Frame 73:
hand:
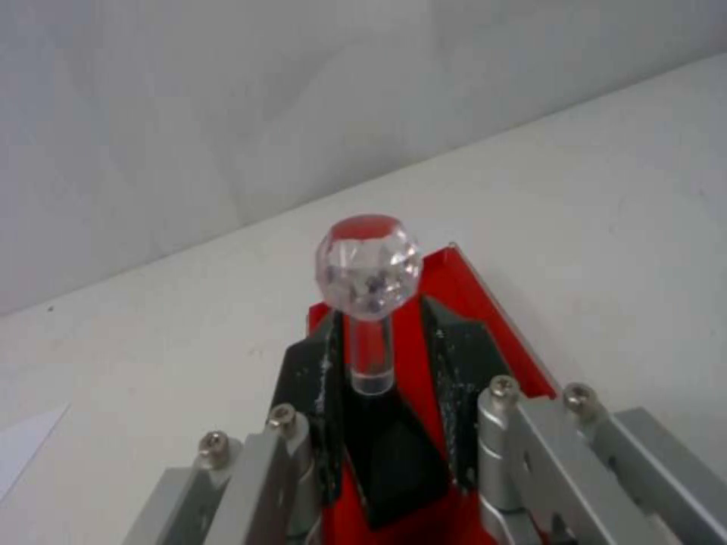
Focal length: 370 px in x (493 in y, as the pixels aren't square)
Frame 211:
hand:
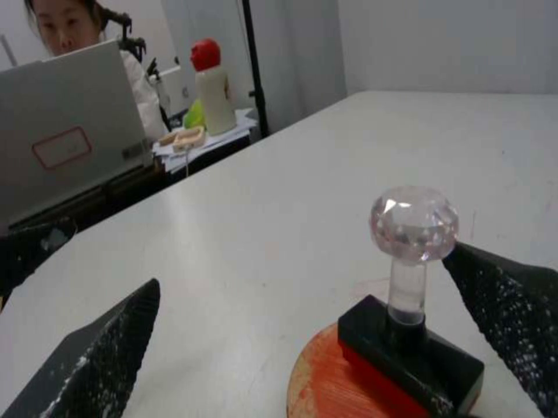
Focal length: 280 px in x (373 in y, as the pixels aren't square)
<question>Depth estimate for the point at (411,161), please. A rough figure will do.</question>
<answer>284mm</answer>
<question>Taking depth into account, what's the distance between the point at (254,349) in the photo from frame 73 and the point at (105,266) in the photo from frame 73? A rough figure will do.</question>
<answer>299mm</answer>
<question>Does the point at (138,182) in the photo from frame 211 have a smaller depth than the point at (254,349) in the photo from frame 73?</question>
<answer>No</answer>
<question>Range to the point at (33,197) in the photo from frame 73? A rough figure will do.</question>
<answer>389mm</answer>
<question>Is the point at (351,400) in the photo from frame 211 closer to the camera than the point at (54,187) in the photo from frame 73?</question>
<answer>Yes</answer>
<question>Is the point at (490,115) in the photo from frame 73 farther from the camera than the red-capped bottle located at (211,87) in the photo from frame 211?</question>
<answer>No</answer>
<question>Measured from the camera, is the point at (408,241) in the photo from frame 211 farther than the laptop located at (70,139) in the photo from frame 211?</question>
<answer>No</answer>
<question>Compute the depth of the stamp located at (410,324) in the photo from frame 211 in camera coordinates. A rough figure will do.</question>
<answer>105mm</answer>
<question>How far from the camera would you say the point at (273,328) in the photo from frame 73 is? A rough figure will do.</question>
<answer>238mm</answer>
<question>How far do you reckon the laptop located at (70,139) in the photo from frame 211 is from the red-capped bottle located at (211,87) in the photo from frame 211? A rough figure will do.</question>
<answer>317mm</answer>
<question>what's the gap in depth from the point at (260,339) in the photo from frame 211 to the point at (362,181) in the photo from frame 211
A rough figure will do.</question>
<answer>111mm</answer>
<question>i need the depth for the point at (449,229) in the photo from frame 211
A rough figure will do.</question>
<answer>87mm</answer>
